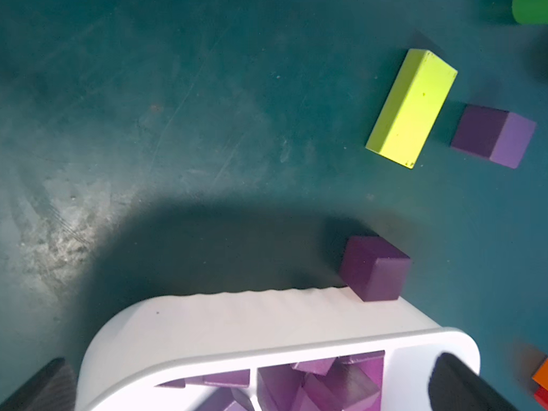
Tell me the along-axis distance from the gripper's tips to the purple cube at column 493, row 132. (Unit: millimeters) Tell me briefly. -> 141 mm ahead.
Fingertips to the white tray at column 174, row 337, what's the distance? (Unit: millimeters) Answer in a sentence. -> I'd put it at 78 mm.
sideways offset the purple cube at column 493, row 132 vs gripper
(Unit: millimeters) Tell me briefly. -> Maybe 150 mm to the right.
